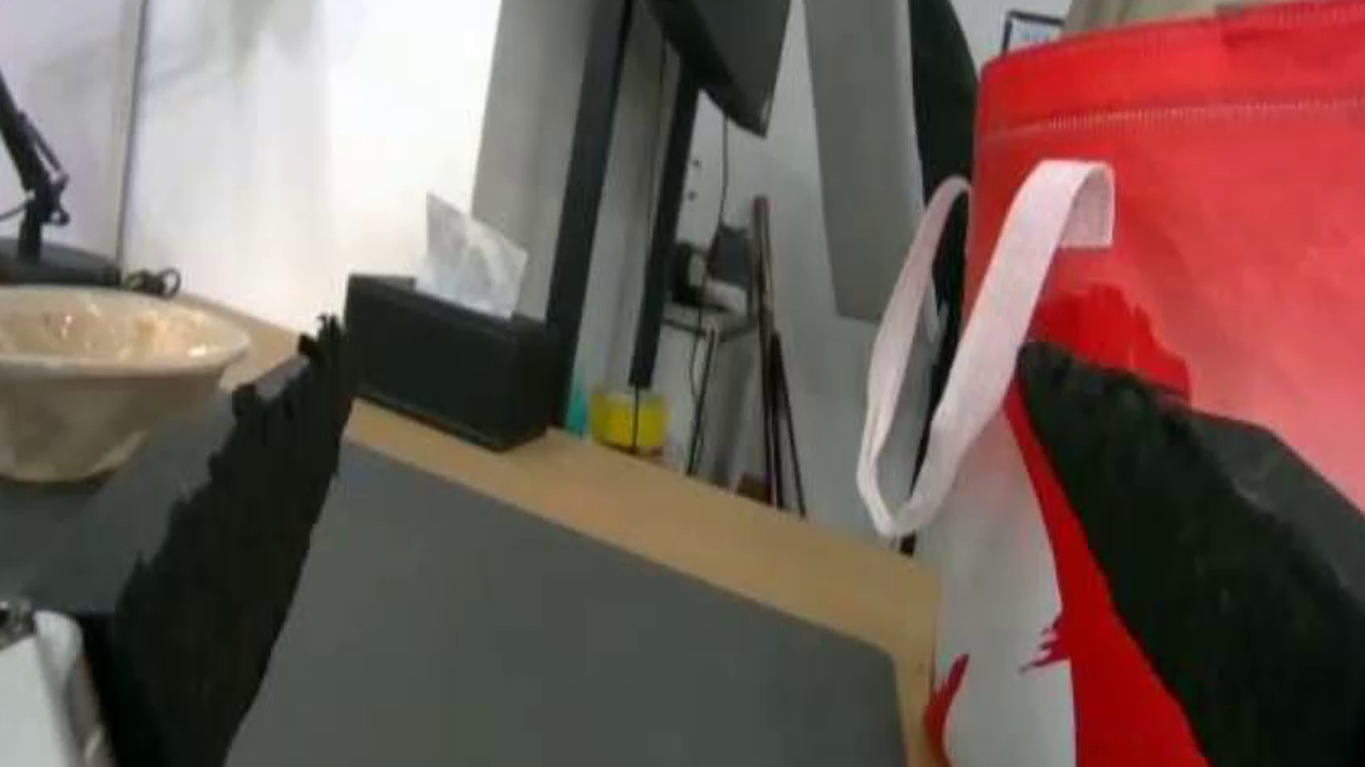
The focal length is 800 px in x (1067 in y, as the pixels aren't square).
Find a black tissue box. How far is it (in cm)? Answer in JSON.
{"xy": [467, 373], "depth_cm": 81.9}
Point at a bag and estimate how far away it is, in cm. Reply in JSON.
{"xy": [1185, 198], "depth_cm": 25.2}
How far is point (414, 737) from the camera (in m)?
0.384
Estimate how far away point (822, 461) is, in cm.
325.5
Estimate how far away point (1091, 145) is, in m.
0.276
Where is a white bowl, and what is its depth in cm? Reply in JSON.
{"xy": [55, 381], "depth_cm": 45.2}
